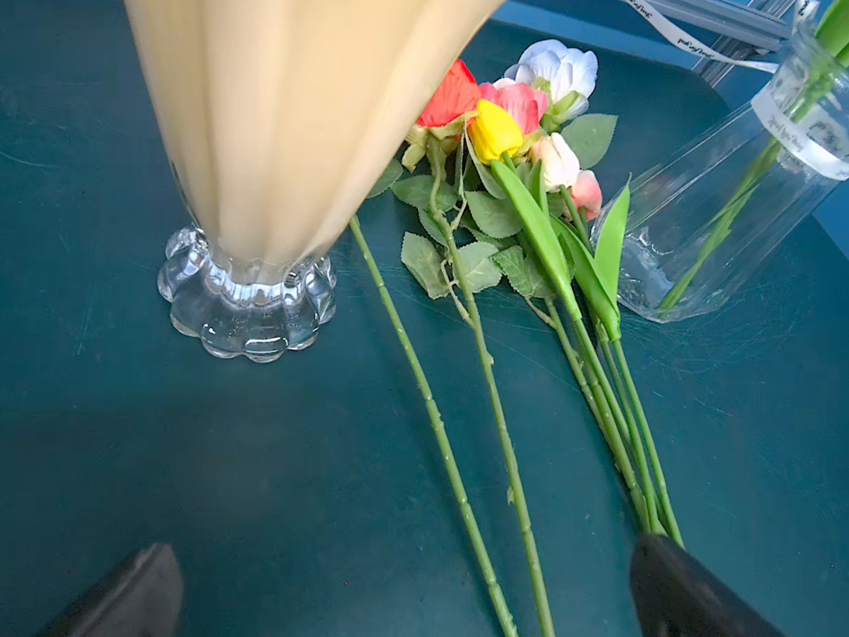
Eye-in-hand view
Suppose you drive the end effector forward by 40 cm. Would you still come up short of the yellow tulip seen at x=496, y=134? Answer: No.
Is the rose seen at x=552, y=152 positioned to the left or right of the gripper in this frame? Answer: right
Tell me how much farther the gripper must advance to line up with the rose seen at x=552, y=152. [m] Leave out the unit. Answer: 0.289
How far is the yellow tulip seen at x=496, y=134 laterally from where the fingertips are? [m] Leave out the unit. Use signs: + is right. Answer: +0.063
